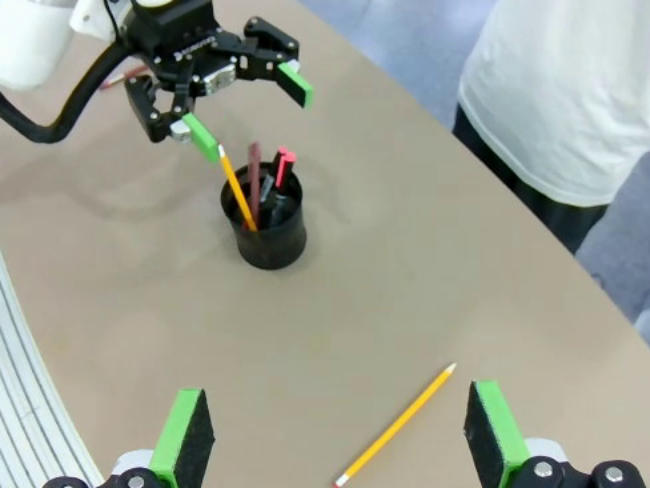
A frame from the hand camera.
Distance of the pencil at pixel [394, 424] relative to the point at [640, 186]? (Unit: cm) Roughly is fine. 182cm
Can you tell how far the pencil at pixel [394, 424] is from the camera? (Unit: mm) That's 470mm.
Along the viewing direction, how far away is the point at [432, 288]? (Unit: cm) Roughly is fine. That's 54cm.
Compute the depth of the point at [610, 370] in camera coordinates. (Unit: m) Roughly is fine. The point at [610, 370] sits about 0.49m away.
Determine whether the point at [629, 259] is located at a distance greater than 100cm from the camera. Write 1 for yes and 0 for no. 1
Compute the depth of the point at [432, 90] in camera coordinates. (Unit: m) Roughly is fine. 1.94m, roughly.
